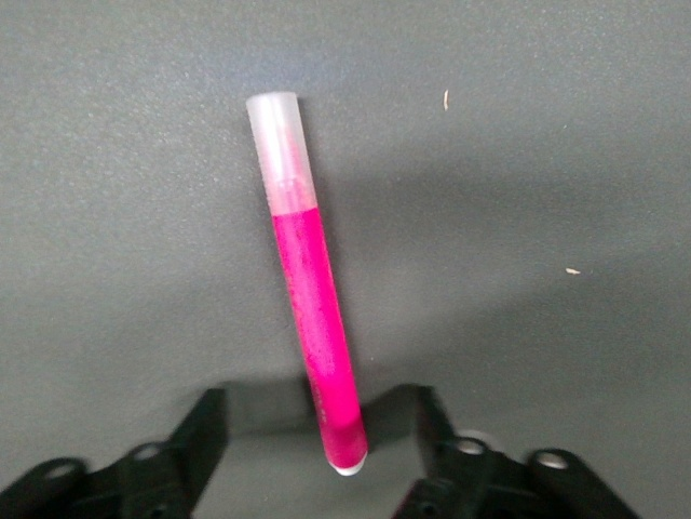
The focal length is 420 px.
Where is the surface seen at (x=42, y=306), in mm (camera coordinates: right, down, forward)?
(-109, 15, 148)

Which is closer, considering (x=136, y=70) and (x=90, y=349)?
(x=136, y=70)

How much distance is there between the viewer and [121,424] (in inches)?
6.29

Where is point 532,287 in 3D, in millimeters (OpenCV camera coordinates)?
(66, 8, 149)

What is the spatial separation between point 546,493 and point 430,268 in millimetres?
75

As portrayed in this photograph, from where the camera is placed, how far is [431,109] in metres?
0.13

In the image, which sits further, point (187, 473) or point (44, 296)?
point (44, 296)

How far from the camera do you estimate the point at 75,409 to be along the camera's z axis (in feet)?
0.52

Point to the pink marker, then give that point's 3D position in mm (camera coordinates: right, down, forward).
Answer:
[308, 324], at (-13, 20, 137)

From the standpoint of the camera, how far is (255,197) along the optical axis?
0.460 ft

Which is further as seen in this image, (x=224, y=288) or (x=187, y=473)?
(x=224, y=288)

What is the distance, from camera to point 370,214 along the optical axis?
14.2cm

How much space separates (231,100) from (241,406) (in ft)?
0.36

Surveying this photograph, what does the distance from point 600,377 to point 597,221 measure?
61 millimetres

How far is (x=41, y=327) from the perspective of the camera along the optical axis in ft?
0.49

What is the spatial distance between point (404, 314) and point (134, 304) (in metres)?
0.10

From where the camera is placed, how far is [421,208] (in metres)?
0.14

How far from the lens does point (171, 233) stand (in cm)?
14.3
